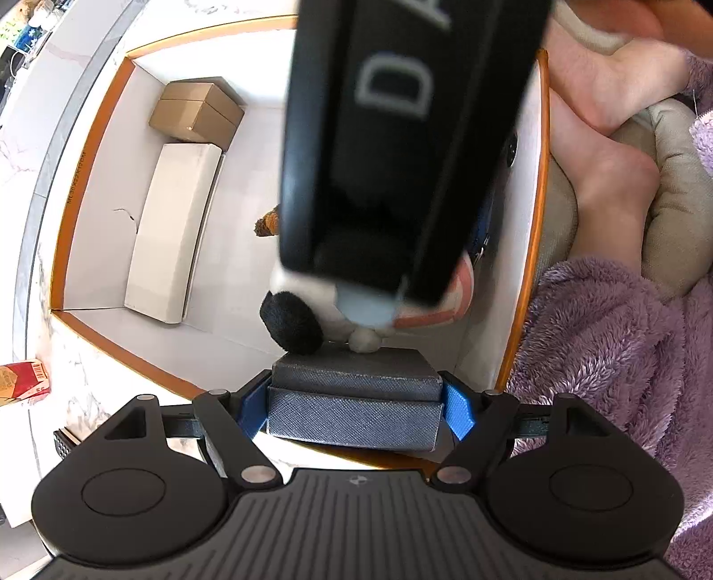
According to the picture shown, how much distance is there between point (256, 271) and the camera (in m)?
0.23

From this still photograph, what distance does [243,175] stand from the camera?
236mm

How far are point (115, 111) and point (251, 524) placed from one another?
10.98 inches

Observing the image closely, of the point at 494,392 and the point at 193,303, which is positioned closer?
the point at 494,392

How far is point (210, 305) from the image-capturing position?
0.784ft

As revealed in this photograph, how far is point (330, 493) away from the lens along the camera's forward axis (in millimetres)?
55

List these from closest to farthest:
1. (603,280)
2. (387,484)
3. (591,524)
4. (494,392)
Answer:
1. (591,524)
2. (387,484)
3. (494,392)
4. (603,280)

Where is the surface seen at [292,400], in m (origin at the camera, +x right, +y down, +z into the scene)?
(-0.025, 0.039, 0.121)

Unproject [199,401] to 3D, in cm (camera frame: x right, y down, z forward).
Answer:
(-4.9, 3.2, 9.2)

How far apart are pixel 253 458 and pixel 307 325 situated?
75 mm

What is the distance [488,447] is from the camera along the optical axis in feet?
0.23

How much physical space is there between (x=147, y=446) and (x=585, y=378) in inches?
35.07

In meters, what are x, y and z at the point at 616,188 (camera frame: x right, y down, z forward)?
(0.952, -0.405, 0.904)

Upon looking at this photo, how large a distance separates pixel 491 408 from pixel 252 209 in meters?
0.21

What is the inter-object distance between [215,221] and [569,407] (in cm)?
25.3

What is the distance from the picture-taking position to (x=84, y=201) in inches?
6.95

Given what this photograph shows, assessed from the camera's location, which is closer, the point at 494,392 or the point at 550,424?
the point at 550,424

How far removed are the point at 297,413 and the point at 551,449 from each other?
0.298ft

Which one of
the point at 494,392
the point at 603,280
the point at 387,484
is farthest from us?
the point at 603,280

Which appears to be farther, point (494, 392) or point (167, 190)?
point (167, 190)

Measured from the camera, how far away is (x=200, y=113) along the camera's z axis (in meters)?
0.20

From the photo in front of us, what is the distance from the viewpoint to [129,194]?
217 mm

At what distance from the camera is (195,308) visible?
0.793 ft
